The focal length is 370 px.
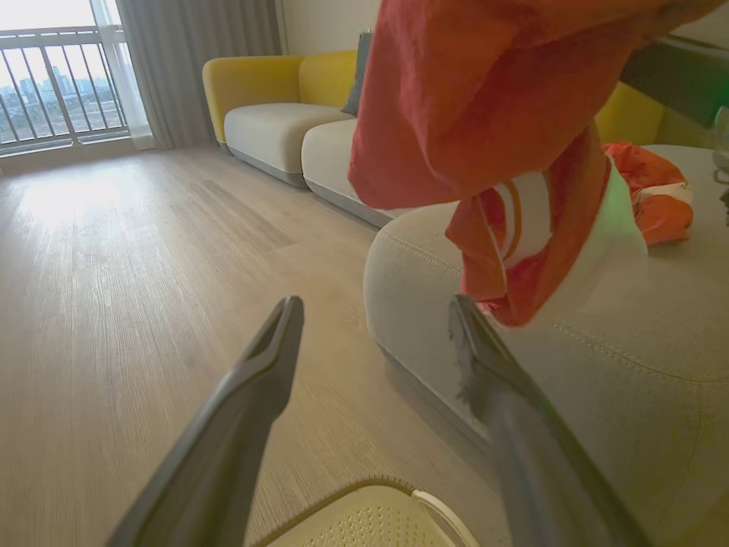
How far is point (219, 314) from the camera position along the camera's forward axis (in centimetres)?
105.3

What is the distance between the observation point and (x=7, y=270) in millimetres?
1385

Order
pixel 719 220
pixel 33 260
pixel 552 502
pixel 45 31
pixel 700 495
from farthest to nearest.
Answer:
pixel 45 31
pixel 33 260
pixel 719 220
pixel 700 495
pixel 552 502

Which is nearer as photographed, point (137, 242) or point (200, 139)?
point (137, 242)

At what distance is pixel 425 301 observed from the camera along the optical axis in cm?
56.0

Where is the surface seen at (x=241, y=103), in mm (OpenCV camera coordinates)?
(-881, -1211, 2668)

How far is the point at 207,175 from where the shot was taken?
2.370m

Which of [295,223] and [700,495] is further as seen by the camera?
[295,223]

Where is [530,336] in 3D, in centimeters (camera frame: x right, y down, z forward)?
(18.8, 7.2, 41.6)

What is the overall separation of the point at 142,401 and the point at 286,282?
0.496 metres

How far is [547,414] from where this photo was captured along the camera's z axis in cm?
6.9

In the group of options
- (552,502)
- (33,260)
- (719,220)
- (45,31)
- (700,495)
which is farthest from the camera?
(45,31)

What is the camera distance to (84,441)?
0.720 meters

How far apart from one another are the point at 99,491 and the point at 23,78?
3421 millimetres

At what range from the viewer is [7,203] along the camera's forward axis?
2.132 m

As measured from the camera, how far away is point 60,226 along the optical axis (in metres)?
1.756

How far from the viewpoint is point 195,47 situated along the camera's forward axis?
3112mm

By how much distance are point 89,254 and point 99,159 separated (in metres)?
2.125

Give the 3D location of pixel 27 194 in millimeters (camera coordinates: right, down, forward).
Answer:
(-2031, -475, 2278)

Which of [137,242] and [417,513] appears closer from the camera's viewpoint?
[417,513]

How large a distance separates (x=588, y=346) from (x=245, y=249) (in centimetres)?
124.2

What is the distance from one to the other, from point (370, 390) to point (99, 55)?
11.658ft

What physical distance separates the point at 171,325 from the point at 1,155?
9.593 feet
